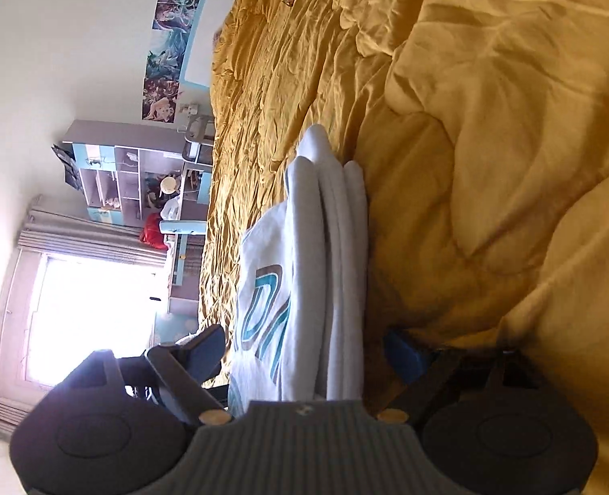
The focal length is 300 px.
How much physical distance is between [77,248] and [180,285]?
1.38 metres

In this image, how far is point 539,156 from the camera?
7.5cm

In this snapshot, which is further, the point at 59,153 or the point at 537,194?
the point at 59,153

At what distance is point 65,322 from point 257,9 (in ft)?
10.74

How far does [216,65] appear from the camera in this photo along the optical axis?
4.783ft

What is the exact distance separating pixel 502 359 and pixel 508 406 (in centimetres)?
2.8

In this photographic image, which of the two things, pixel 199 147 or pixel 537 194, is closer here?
pixel 537 194

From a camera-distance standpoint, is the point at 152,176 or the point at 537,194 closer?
the point at 537,194

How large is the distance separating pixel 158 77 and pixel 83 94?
0.71 meters

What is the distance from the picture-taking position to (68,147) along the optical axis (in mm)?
2051

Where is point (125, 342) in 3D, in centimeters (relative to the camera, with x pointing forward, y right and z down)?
(263.0, -186.5, 97.0)

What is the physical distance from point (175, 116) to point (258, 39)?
1.22m

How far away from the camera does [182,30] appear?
149.5cm

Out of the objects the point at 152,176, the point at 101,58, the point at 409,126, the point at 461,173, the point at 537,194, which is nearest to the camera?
the point at 537,194

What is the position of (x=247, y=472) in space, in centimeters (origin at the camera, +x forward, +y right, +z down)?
(3.9, -1.0, 3.7)

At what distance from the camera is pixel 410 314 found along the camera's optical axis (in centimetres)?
13.1

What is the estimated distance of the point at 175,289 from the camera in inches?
95.07

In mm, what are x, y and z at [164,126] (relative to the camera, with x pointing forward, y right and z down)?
(2188, -1165, -1023)

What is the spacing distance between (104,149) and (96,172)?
1.287 feet

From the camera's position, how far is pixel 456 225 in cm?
11.7

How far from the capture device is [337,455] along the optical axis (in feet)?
0.14

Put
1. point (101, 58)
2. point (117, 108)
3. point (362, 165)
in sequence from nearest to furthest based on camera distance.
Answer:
point (362, 165) < point (101, 58) < point (117, 108)

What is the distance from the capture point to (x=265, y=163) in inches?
21.36
